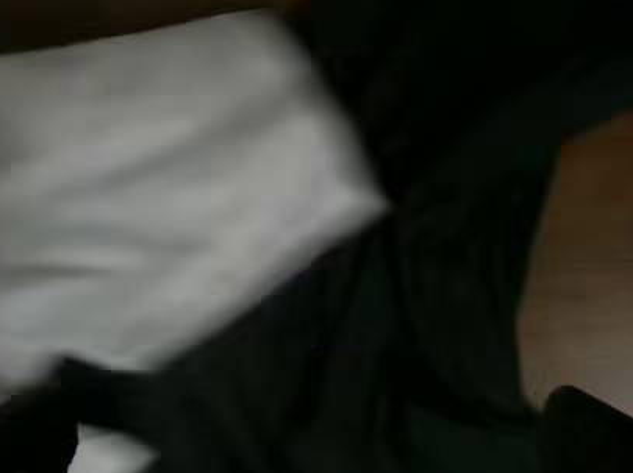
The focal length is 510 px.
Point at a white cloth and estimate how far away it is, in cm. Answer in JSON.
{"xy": [72, 194], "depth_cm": 32.3}
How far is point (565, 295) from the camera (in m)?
0.26
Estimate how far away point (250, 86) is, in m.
0.29
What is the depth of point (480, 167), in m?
0.27
